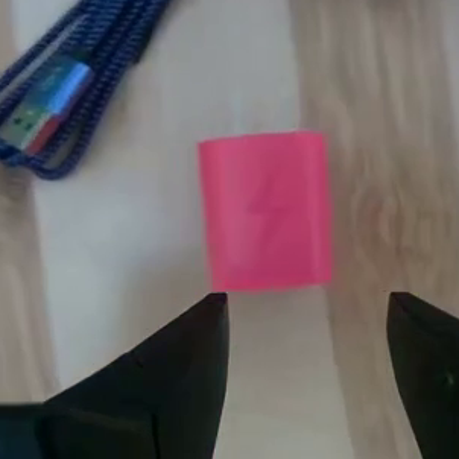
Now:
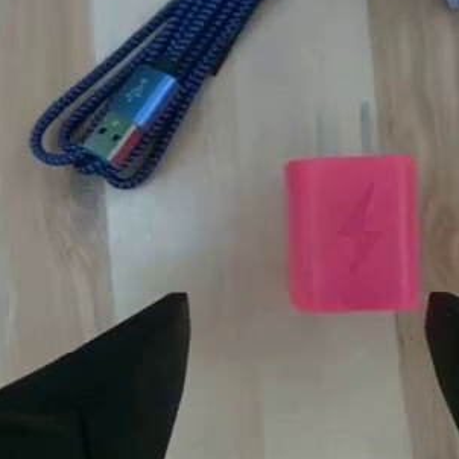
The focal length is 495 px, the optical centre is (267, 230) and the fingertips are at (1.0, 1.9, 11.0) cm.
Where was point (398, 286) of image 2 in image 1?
[310, 260]
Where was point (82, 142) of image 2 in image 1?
out of view
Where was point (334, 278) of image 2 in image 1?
[246, 255]
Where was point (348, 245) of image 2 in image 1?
[258, 222]
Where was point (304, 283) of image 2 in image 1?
[218, 261]
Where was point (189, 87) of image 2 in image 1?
[109, 76]
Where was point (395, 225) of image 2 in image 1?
[304, 201]
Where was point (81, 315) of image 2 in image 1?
[14, 308]
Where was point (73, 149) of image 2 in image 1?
out of view
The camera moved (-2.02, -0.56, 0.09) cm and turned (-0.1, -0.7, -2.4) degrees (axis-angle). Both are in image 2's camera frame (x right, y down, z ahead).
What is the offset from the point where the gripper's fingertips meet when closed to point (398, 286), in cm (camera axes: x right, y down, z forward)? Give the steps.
Match in image 1: (310, 260)
Lens distortion: small
Without the rotation = (310, 260) rotated by (0.1, 0.7, 2.4) degrees = (315, 261)
Disparity in x = 315 - 398 = -83 px
Pixels from centre = 315 - 267 = 48 px
Depth = (focal length * move right - pixels from centre * move ahead) / disparity = (495 * (-2.02) - 48 * 0.09) / (-83) = (-999.9 - 4.32) / (-83) = -1004.22 / (-83) = 12.1 cm
Right of the camera = (x - centre x) * depth / focal length = (398 - 267) * 12.1 / 495 = 3.2 cm
Down from the camera = (y - centre y) * depth / focal length = (286 - 230) * 12.1 / 495 = 1.4 cm
Offset = (right, down, depth) - fingertips = (3.2, 1.4, 12.1) - (1.0, 1.9, 11.0) = (2.2, -0.5, 1.1) cm
Between the fingers? maybe
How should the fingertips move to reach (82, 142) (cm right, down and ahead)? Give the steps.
Match in image 1: out of view, so can't triangulate
Depth: about 13.4 cm
Right of the camera = (x - centre x) * depth / focal length = (82 - 267) * 13.4 / 495 = -5.0 cm
Down from the camera = (y - centre y) * depth / focal length = (142 - 230) * 13.4 / 495 = -2.4 cm
Offset = (right, down, depth) - fingertips = (-5.0, -2.4, 13.4) - (1.0, 1.9, 11.0) = (-6.0, -4.3, 2.4) cm
Between the fingers? no
